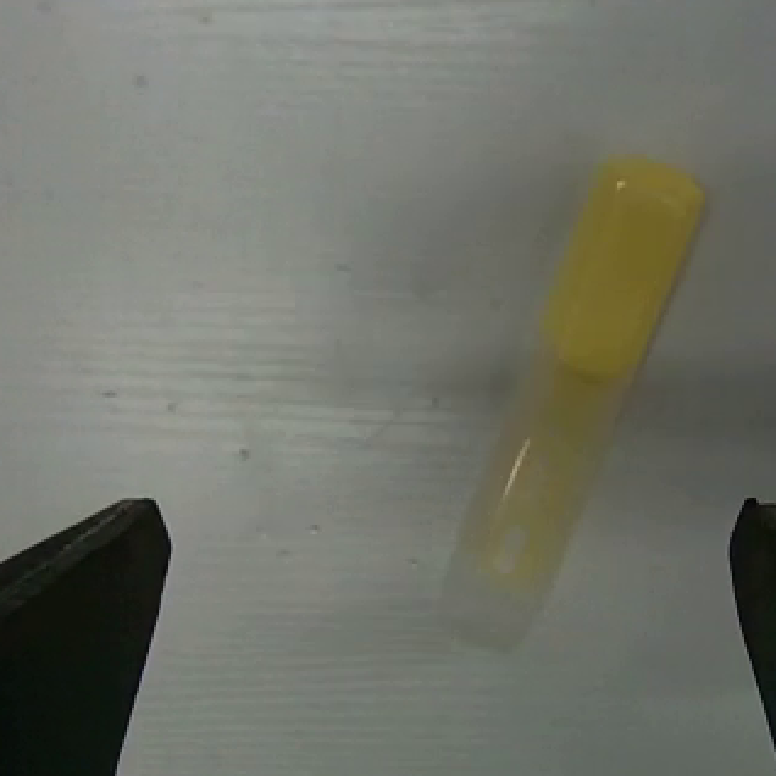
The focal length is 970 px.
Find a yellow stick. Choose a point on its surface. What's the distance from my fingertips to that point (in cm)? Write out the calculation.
Where the fingertips would meet: at (443, 529), depth ≈ 14.9 cm
Yellow stick: at (574, 398), depth ≈ 22.0 cm
Forward = object depth − fingertip depth = 22.0 − 14.9 = 7.1 cm
Right of the fingertips ≈ 3.0 cm
Down from the fingertips ≈ -2.0 cm
Total distance = √(forward² + right² + down²) = √(7.1² + 3.0² + (-2.0)²) = 8.0 cm
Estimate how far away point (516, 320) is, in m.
0.219
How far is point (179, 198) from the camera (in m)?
0.217
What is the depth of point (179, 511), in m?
0.239
